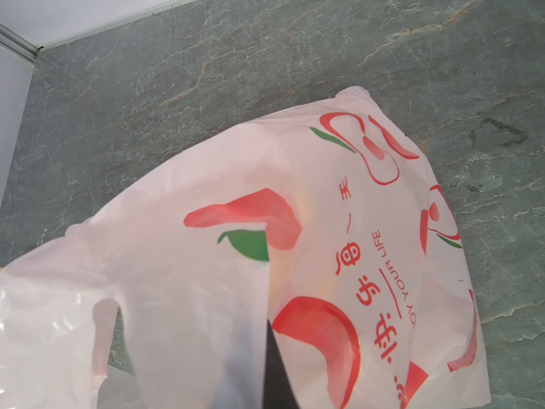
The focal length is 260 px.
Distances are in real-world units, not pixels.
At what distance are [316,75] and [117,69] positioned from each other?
1.320 ft

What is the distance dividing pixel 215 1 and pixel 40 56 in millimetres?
484

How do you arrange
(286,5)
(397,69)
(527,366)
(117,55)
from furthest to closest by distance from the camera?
1. (117,55)
2. (286,5)
3. (397,69)
4. (527,366)

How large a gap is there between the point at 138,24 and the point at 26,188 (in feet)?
1.315

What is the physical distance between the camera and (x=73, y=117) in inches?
19.50

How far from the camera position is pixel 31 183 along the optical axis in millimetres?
501

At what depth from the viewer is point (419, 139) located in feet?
1.032

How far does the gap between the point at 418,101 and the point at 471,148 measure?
77 millimetres

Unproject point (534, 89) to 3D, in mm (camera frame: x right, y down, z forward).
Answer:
(280, -117, 292)

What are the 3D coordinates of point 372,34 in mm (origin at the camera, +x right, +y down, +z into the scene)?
(135, -216, 348)

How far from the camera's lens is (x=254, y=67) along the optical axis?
39.1 centimetres

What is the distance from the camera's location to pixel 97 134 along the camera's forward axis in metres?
0.466

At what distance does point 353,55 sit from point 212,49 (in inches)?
9.09

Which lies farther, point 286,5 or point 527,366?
point 286,5

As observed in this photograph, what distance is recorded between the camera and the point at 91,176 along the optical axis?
453 millimetres

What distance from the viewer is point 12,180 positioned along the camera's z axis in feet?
1.707

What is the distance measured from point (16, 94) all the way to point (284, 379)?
85.8cm

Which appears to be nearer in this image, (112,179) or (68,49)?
(112,179)

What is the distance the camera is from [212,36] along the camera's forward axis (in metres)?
0.425

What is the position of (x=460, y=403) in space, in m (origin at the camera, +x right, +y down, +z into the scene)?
(0.165, 0.164, 0.250)

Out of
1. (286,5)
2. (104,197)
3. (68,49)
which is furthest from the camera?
(68,49)

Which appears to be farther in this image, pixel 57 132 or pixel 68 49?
pixel 68 49

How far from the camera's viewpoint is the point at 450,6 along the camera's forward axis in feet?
1.072
